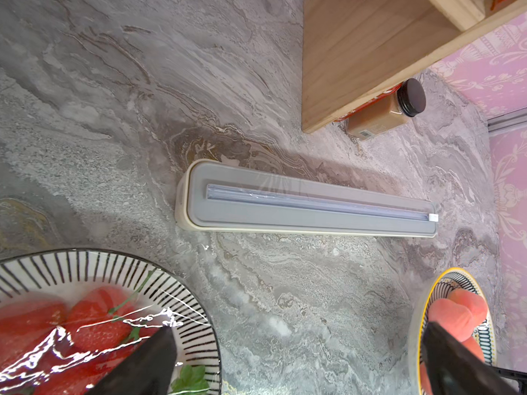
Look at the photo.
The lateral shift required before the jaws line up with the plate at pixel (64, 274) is 7 in left.
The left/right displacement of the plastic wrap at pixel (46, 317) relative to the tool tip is 6 in left.
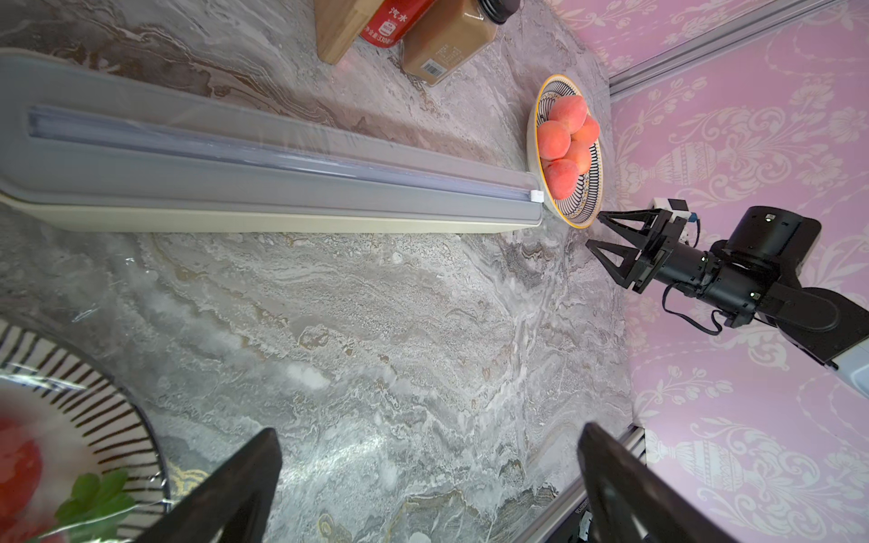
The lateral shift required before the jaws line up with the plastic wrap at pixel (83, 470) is 6 in left.
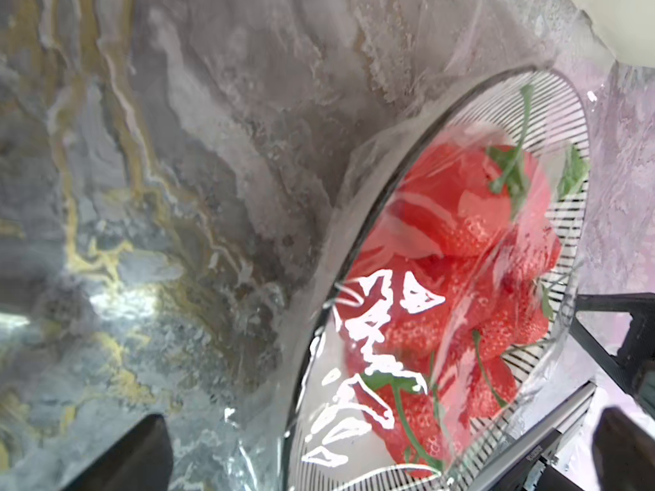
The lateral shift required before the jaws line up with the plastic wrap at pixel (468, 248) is 1 in right.
